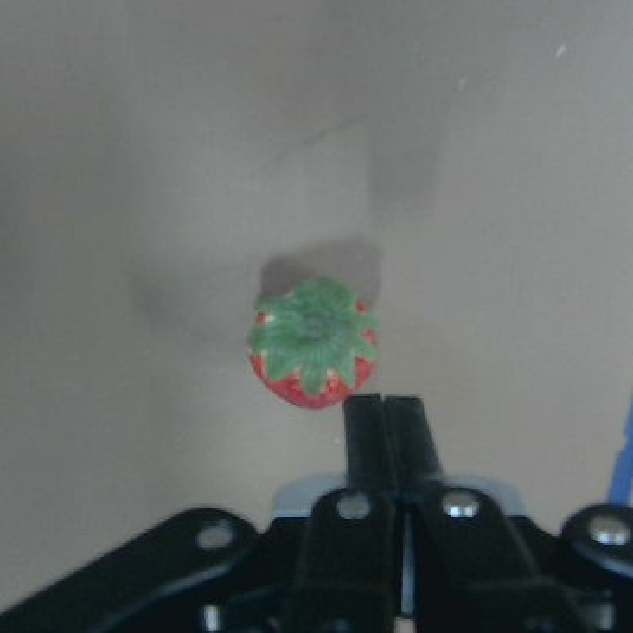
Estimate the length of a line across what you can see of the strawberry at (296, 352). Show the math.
True size ≈ 3.4 cm
Edges: (254, 373), (373, 316)
Apparent size = √((373 − 254)² + (373 − 316)²) = 132 px
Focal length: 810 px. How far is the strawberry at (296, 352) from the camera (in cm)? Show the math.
Distance = focal length × true size ÷ apparent size = 810 × 3.4 ÷ 132 = 20.9 cm
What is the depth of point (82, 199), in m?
0.186
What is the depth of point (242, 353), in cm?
21.5
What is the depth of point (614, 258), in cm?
22.9
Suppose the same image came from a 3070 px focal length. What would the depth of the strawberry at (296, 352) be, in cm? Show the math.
Distance = focal length × true size ÷ apparent size = 3070 × 3.4 ÷ 132 = 79.1 cm
